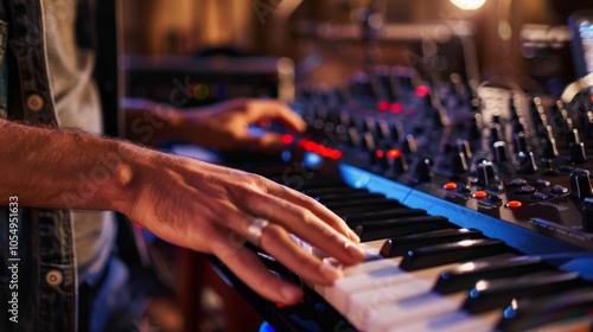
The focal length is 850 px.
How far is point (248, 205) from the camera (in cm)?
65.3
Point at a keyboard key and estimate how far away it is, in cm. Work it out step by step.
Position in the image: (485, 272)
Edge pixels: (434, 285), (542, 261)
Size in the image = sqrt((542 - 434)^2 + (285 - 261)^2) = 111 px
Physical size: about 7.6 cm
Distance = focal length * physical size / size in the image = 850 * 7.6 / 111 = 58.2 cm
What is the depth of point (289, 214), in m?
0.63
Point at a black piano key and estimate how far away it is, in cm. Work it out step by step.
Position in the image: (517, 289)
Edge pixels: (461, 306), (578, 276)
Size in the image = sqrt((578 - 461)^2 + (306 - 276)^2) = 121 px
Physical size: about 7.9 cm
Distance = focal length * physical size / size in the image = 850 * 7.9 / 121 = 55.5 cm
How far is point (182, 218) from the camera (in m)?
0.65
